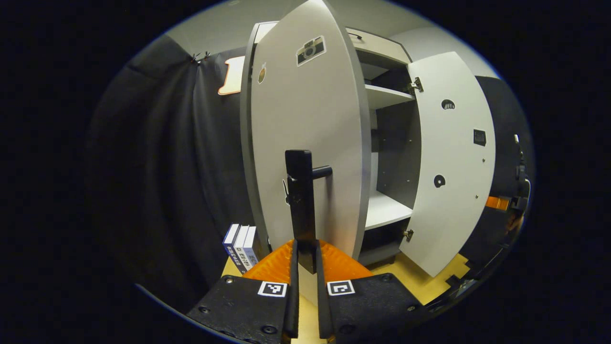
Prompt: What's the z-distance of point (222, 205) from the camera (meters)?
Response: 0.593 meters

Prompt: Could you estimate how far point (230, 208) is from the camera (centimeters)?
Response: 59.9 centimeters

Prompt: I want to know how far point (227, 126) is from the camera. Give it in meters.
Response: 0.542 meters

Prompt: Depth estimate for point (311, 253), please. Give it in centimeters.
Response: 10.1 centimeters

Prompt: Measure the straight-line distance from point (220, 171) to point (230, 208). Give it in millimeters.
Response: 189 millimeters

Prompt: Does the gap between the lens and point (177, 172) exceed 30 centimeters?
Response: yes

